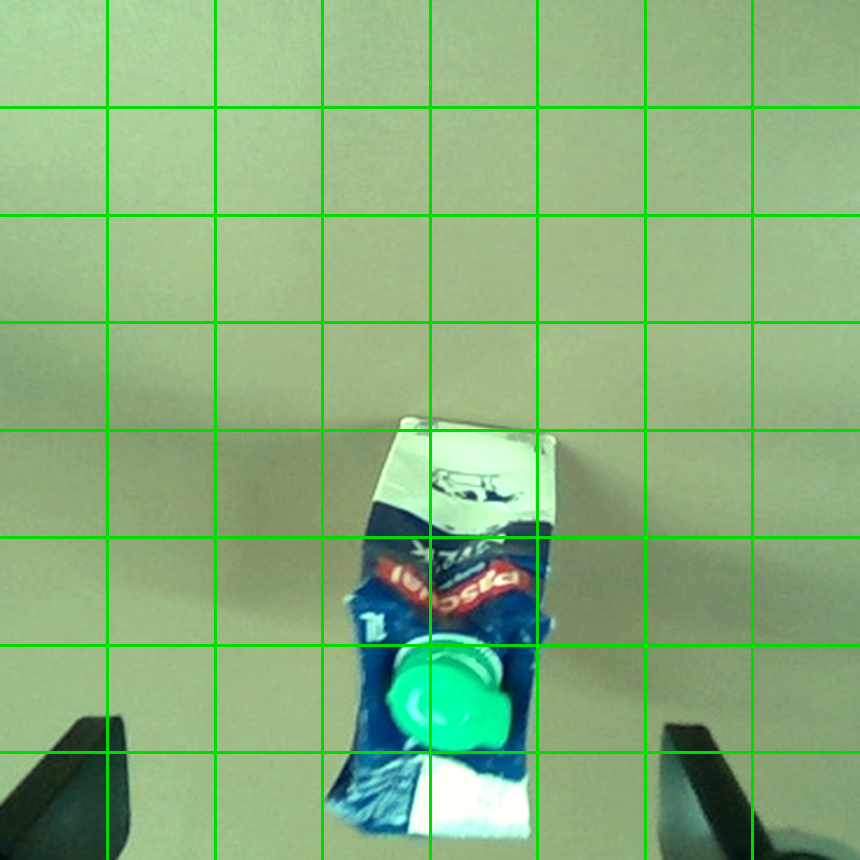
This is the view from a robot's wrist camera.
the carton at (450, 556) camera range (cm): 30
